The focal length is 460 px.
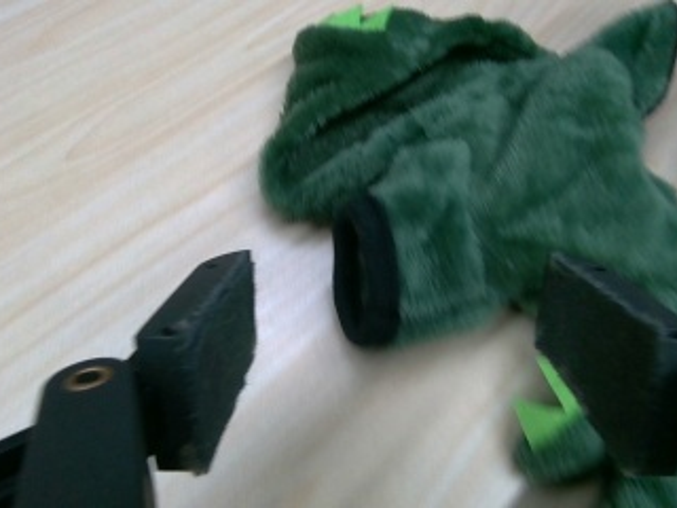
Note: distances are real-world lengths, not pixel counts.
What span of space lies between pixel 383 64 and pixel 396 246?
7.9cm

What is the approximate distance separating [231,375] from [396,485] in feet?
0.292

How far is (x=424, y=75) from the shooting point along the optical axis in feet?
0.619

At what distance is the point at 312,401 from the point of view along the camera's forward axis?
158 millimetres

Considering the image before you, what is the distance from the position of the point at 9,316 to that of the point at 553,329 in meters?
0.178

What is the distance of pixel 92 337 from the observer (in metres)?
0.165

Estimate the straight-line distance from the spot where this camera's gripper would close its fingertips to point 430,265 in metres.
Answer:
0.041

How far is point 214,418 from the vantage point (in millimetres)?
77

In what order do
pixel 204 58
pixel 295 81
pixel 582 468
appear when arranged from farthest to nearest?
1. pixel 204 58
2. pixel 295 81
3. pixel 582 468

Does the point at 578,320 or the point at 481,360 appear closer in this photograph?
the point at 578,320

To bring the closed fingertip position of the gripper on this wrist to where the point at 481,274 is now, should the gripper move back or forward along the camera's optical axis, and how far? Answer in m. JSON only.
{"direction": "forward", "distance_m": 0.039}

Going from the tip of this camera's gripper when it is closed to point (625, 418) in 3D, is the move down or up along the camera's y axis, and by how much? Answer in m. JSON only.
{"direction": "down", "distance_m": 0.019}

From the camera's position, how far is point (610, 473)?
0.481 feet

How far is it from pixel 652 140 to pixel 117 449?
0.260 m

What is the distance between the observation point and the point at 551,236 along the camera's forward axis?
0.146m

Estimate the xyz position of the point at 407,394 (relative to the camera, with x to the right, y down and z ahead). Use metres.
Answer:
(0.024, 0.049, 0.160)

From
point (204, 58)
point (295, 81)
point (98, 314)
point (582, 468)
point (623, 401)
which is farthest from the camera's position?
point (204, 58)

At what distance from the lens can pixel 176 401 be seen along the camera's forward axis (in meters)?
0.070

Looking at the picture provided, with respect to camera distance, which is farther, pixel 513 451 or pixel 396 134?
pixel 396 134

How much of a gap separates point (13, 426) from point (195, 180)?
0.107m

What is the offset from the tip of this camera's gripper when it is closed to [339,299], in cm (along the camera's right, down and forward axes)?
(-1.4, 0.9, 5.2)

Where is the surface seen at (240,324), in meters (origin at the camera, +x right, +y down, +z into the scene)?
(-0.019, 0.014, 0.091)

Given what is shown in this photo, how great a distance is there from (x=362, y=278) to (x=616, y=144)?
0.094 metres

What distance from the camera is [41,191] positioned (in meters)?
0.192

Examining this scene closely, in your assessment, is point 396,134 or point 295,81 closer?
point 396,134

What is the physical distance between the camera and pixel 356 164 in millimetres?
175

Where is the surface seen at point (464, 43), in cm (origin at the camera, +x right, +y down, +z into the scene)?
(5.4, -9.0, 19.4)
